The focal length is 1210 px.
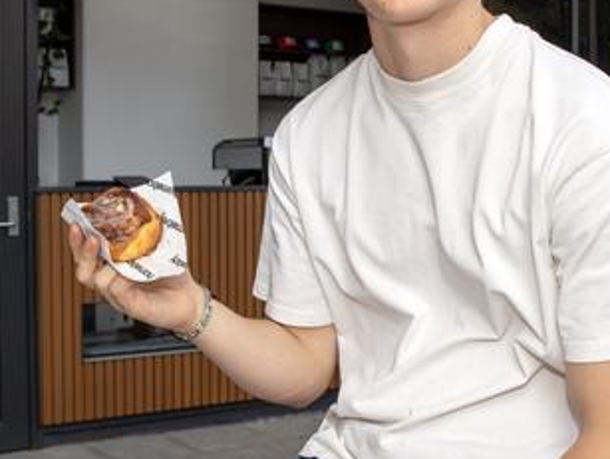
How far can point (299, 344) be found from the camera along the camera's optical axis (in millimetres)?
1731

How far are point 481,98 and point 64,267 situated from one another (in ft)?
12.8

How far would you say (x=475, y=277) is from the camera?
1492 mm

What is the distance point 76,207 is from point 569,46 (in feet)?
21.7

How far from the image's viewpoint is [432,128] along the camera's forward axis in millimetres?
1549

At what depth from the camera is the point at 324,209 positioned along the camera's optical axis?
1.69 m

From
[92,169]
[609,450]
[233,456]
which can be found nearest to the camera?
[609,450]

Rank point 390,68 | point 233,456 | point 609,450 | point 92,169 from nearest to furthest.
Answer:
1. point 609,450
2. point 390,68
3. point 233,456
4. point 92,169

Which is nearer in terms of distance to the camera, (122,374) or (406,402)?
(406,402)

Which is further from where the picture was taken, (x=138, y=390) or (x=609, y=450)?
(x=138, y=390)

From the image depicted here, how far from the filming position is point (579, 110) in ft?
4.67

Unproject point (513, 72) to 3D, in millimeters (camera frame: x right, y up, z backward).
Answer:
(259, 195, -1514)

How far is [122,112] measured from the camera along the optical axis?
8.17m

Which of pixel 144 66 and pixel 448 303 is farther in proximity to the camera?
pixel 144 66

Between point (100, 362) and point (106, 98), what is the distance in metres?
3.14

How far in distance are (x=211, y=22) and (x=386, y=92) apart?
23.3ft

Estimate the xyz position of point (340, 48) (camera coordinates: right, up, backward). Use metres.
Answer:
(0.28, 1.44, -9.64)

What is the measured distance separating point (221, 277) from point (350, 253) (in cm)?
412

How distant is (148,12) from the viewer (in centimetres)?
823

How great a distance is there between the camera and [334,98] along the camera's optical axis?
5.68 ft

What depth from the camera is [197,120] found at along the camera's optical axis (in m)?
8.55

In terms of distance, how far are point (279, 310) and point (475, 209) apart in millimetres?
383

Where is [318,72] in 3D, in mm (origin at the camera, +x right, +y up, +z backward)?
(107, 1232, -9519)
